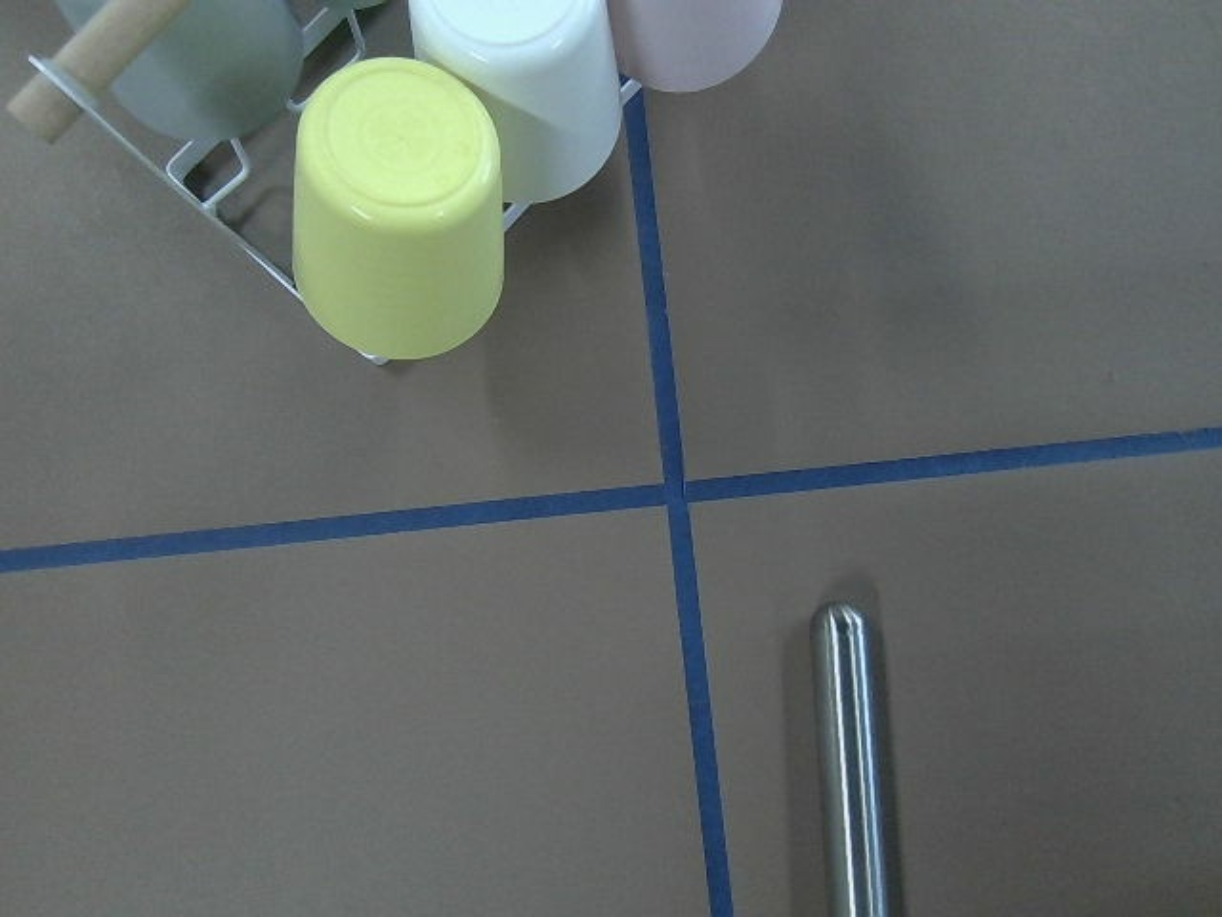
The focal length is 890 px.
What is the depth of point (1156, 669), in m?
0.40
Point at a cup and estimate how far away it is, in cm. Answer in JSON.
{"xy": [396, 186], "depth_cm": 25.0}
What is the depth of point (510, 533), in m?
0.40
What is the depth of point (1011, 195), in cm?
41.4
